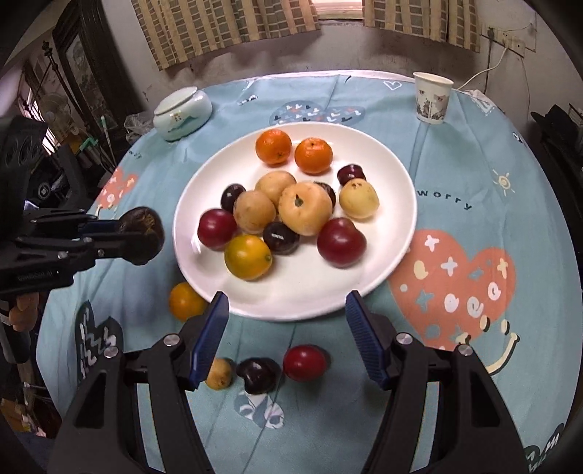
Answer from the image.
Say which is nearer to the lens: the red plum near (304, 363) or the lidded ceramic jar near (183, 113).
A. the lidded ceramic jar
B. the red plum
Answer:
B. the red plum
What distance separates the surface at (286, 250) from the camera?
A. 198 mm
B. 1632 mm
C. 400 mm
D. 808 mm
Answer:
A. 198 mm
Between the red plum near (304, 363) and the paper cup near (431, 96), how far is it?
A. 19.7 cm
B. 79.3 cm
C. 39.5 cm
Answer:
C. 39.5 cm
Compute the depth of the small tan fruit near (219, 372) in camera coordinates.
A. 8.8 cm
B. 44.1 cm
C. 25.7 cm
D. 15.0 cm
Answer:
D. 15.0 cm
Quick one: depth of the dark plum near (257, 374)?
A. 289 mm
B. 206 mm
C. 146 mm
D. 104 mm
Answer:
C. 146 mm
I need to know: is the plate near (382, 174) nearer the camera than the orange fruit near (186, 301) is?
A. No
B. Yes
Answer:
A. No
